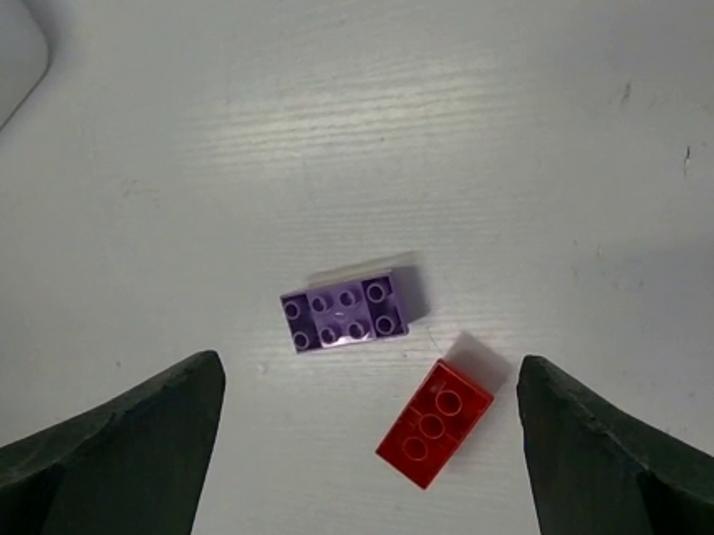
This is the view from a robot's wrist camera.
Looking at the point at x=550, y=171 and the point at x=247, y=507, the camera sits closer to the point at x=550, y=171.
In this image, the depth of the purple brick at pixel x=345, y=308 is roughly 0.321 m.
Measured from the camera, the point at x=467, y=187 is 0.301 m away.
The direct distance between the purple brick at pixel x=345, y=308 and the point at x=347, y=70 works out to 0.115 m.
In camera coordinates, the point at x=391, y=436 has a depth of 0.323 m.
The direct distance between the point at x=391, y=436 and the point at x=174, y=400 works out to 0.219 m.
The estimated depth of the point at x=347, y=70 from the camera is 0.314 m.
The depth at the point at x=43, y=211 is 0.414 m.
